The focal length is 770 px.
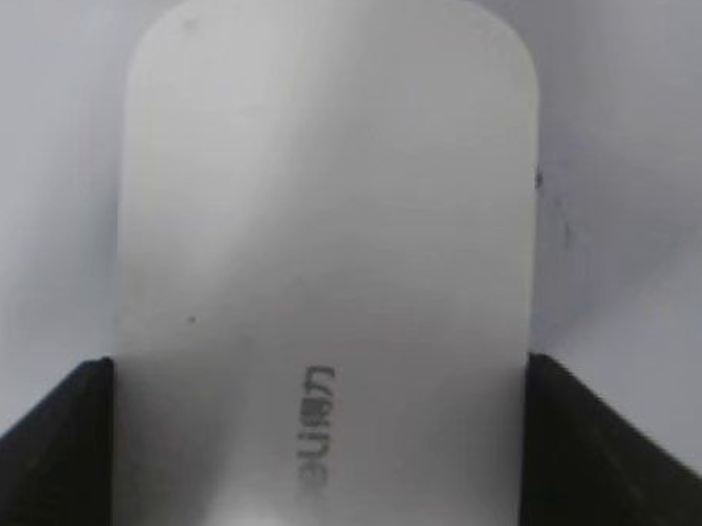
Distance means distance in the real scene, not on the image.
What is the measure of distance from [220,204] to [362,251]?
0.021 meters

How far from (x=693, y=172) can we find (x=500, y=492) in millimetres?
75

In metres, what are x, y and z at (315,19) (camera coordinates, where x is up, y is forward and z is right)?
(0.035, 0.108, -0.005)

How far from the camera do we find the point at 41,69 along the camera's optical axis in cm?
14.3

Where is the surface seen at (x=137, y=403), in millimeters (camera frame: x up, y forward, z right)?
(-20, 108, -30)

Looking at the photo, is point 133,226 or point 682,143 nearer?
point 133,226

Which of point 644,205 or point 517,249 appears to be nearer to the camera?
point 517,249

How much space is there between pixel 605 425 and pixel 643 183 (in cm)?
6.6

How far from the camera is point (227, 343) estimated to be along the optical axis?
10.8 centimetres

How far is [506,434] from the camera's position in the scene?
11.4 cm

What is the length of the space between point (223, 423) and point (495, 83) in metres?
0.062

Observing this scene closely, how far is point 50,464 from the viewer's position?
8.6 centimetres

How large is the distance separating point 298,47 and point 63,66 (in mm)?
59

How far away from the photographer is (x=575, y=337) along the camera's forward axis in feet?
0.496

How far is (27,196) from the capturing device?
5.73 inches

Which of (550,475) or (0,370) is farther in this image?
(0,370)

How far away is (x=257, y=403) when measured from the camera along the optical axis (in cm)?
10.8

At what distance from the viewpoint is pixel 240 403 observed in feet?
0.354

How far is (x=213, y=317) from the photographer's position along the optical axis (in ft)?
0.352

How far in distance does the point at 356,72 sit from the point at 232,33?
0.73 inches

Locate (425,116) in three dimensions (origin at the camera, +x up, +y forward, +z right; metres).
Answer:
(0.021, 0.109, 0.010)
